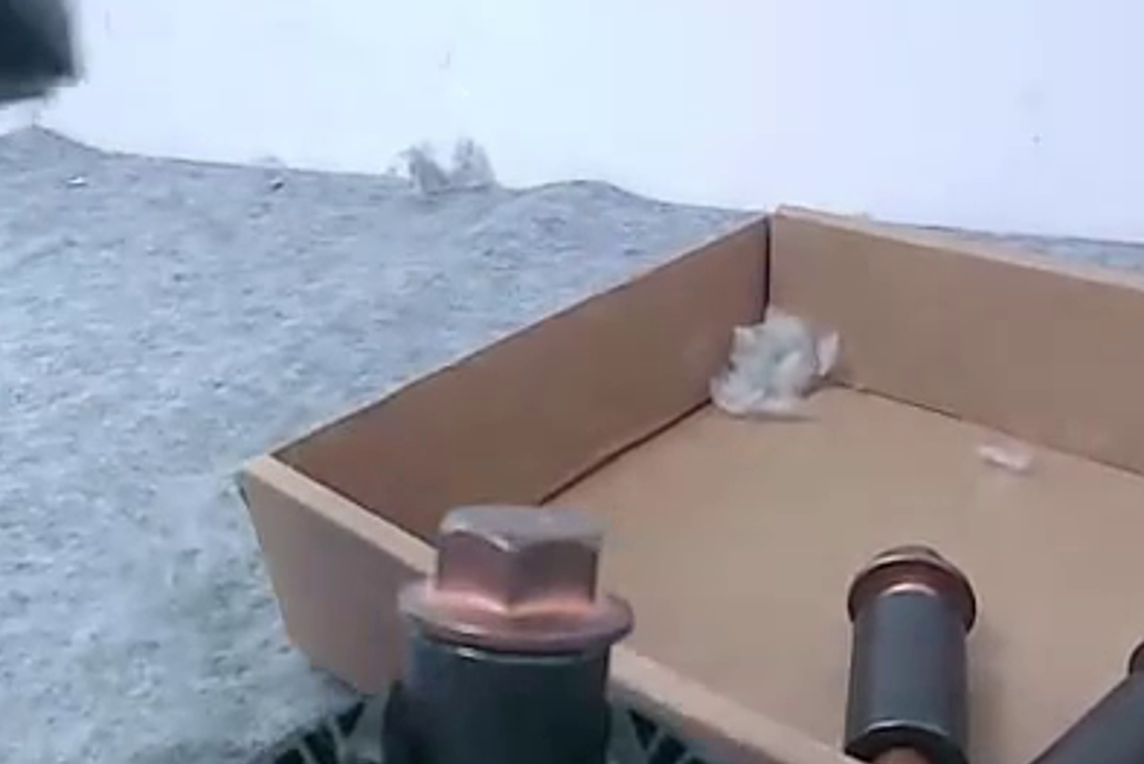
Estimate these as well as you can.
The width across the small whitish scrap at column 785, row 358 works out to 0.8 inches.
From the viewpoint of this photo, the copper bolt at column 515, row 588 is 4.4 inches away.
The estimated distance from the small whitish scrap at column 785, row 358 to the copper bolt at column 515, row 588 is 8.2 inches.
